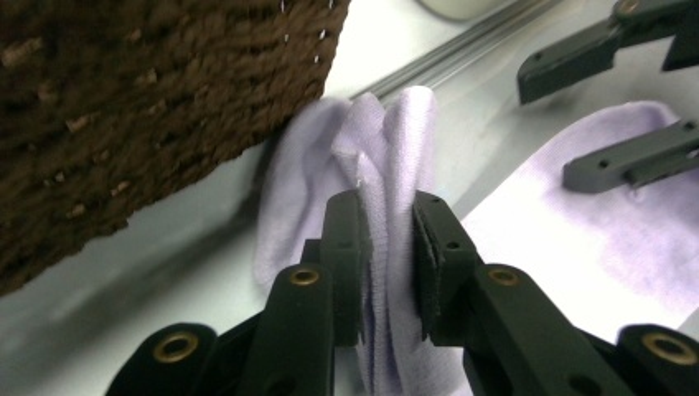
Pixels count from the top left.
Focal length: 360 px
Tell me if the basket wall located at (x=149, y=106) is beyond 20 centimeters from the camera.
no
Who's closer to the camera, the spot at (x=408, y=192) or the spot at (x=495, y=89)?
spot at (x=408, y=192)
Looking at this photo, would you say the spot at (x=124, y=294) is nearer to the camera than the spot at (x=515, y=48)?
yes
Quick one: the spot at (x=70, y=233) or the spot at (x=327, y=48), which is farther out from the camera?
spot at (x=327, y=48)
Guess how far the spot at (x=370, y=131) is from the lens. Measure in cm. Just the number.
11.0
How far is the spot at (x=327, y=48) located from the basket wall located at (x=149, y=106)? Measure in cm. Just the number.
5.6
